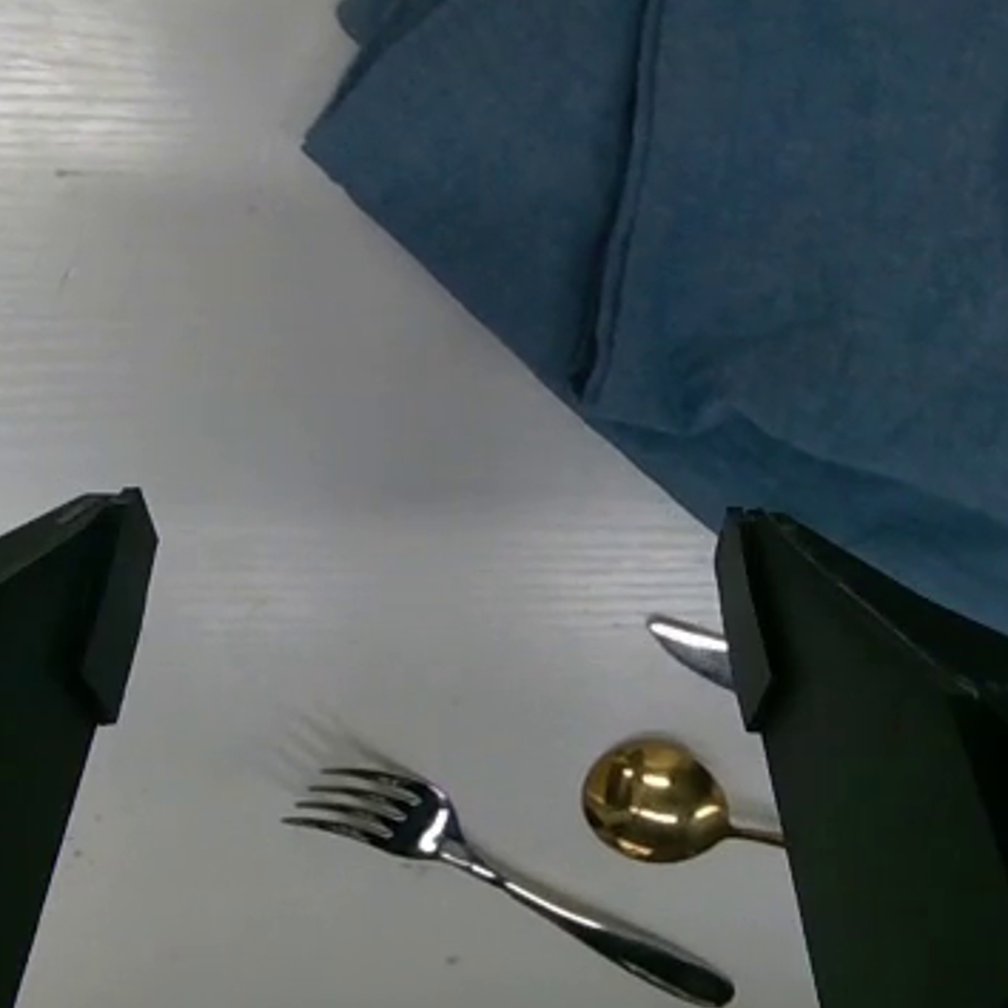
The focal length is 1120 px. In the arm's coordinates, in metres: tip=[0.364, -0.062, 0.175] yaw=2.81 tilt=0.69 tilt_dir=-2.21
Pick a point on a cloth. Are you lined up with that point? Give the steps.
Cloth: at (929, 135)
Going straight down, the gripper lands at: (309, 332)
Gap right in the image: about 0.176 m
Gap up in the image: about 0.053 m
Image right, in the arm's axes = (cos(yaw), sin(yaw)) = (cos(2.81), sin(2.81)) = (-0.946, 0.326)
Image up, in the arm's axes = (-sin(yaw), cos(yaw)) = (-0.326, -0.946)
Move = gap right * image right + gap up * image up = 0.176 * (-0.946, 0.326) + 0.053 * (-0.326, -0.946) = (-0.184, 0.007) m
New position = tip + move = (0.364, -0.062) + (-0.184, 0.007) = (0.180, -0.055) m
Length of the move = sqrt((-0.184)^2 + 0.007^2) = 0.184 m
Lined up (within 0.02 m)? 0.184 >= 0.02, so no
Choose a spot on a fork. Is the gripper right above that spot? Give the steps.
Fork: at (474, 864)
Going straight down, the gripper lands at: (309, 332)
Gap right in the image: about 0.049 m
Gap up in the image: about -0.178 m
Image right, in the arm's axes = (cos(yaw), sin(yaw)) = (cos(2.81), sin(2.81)) = (-0.946, 0.326)
Image up, in the arm's axes = (-sin(yaw), cos(yaw)) = (-0.326, -0.946)
Move = gap right * image right + gap up * image up = 0.049 * (-0.946, 0.326) + (-0.178) * (-0.326, -0.946) = (0.012, 0.184) m
New position = tip + move = (0.364, -0.062) + (0.012, 0.184) = (0.376, 0.122) m
Length of the move = sqrt(0.012^2 + 0.184^2) = 0.184 m
Lined up (within 0.02 m)? 0.184 >= 0.02, so no
